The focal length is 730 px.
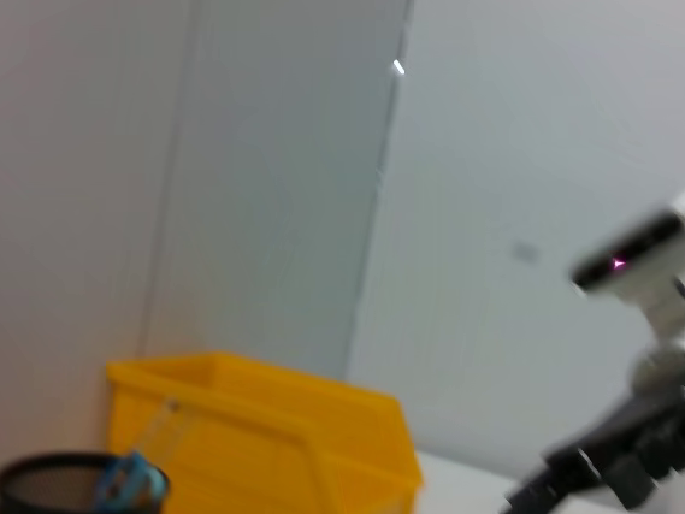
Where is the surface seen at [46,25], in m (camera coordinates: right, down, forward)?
(-0.184, -0.144, 0.459)

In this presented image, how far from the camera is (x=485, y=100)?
34.63 inches

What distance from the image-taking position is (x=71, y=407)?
0.53 metres

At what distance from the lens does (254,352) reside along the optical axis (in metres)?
0.74

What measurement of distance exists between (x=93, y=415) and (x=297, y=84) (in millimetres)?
364

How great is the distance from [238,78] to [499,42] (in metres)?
0.38

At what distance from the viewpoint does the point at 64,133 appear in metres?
0.48

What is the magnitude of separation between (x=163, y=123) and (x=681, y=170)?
55.2 cm

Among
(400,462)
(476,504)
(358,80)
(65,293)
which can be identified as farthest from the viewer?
(358,80)

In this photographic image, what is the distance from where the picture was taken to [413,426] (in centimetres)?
90.8

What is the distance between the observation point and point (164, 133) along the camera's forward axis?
565mm

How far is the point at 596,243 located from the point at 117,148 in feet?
1.78

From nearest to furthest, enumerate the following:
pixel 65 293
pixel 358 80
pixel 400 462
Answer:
pixel 65 293 < pixel 400 462 < pixel 358 80

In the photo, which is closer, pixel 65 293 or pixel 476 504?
pixel 65 293

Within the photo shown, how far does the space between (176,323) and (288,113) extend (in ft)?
0.77

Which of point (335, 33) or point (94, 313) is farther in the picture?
point (335, 33)

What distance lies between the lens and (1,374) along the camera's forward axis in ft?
1.54

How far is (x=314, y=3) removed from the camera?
2.370ft

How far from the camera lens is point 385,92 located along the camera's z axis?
899mm

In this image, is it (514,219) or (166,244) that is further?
(514,219)

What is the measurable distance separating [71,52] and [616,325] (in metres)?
0.62

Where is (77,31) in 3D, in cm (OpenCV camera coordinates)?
(-17.2, -14.6, 48.0)

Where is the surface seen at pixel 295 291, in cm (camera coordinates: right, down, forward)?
(-5.1, 3.8, 78.9)
